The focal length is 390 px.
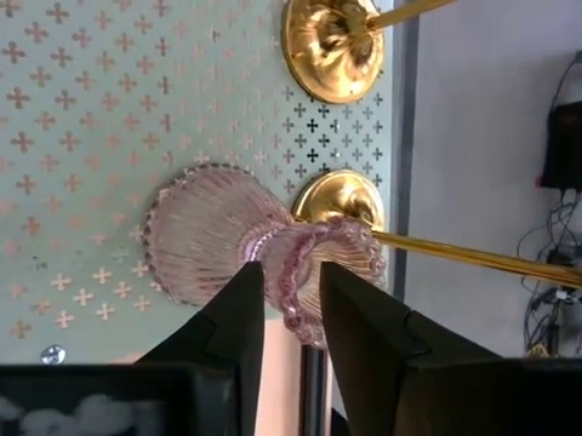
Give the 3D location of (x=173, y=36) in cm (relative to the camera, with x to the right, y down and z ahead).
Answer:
(-5.2, -8.0, 17.0)

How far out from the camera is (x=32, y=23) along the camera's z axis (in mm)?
140

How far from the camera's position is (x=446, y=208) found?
189.8 centimetres

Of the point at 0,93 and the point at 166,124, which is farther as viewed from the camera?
the point at 166,124

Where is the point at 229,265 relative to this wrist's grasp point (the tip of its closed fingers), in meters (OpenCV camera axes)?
(-0.029, 0.002, 0.058)

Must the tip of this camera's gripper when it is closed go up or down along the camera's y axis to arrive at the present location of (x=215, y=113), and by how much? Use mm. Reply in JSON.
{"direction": "up", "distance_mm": 68}

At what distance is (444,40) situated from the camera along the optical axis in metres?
1.740

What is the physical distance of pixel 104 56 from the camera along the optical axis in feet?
0.509

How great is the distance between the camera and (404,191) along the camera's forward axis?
1.723 m

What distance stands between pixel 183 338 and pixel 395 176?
66.54 inches

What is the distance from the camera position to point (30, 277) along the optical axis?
0.149 metres

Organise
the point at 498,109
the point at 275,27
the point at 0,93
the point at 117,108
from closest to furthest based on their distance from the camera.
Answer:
the point at 0,93
the point at 117,108
the point at 275,27
the point at 498,109

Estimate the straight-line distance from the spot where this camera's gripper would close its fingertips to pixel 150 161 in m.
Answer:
0.099

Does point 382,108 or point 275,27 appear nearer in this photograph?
point 275,27

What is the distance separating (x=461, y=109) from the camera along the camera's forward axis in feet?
6.104

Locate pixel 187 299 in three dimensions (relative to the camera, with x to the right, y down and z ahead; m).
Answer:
(-0.049, 0.039, 0.183)

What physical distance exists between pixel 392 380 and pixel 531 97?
2.534 meters

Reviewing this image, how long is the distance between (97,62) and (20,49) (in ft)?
0.089

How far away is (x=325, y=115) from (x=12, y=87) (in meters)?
0.148

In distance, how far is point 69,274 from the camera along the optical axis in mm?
157

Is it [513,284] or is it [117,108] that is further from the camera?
[513,284]

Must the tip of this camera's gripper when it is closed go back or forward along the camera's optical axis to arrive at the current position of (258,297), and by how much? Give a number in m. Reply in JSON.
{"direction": "back", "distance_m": 0.027}

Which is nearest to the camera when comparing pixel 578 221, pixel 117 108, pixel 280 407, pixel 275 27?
pixel 117 108

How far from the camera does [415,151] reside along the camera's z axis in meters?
1.729

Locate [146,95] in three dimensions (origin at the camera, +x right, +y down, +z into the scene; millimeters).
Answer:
(-63, -53, 166)

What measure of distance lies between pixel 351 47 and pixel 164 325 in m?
0.169

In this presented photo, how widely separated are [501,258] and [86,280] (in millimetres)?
166
